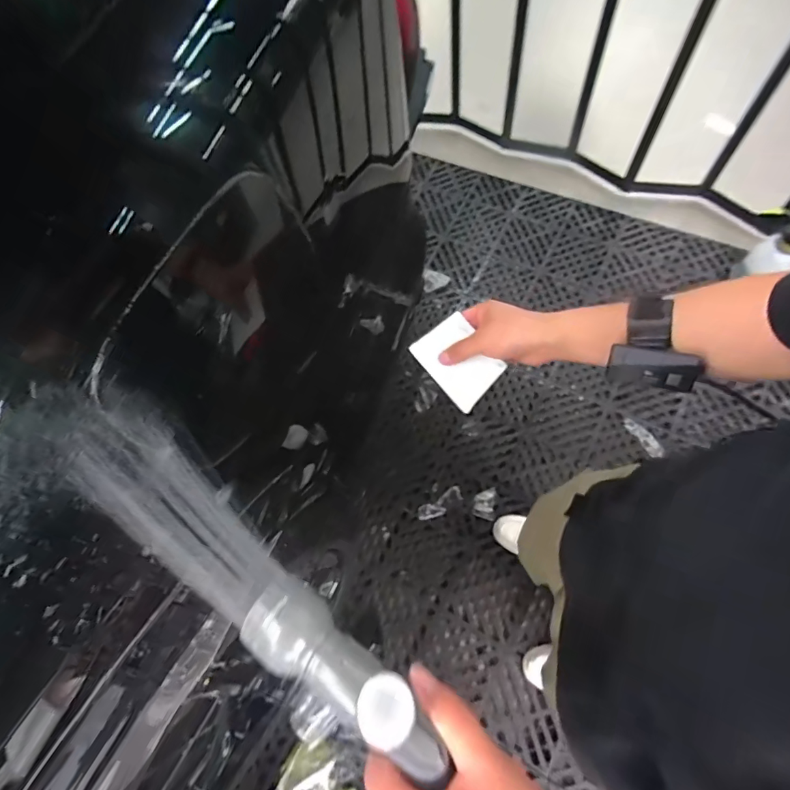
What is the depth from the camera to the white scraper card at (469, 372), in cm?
53.8
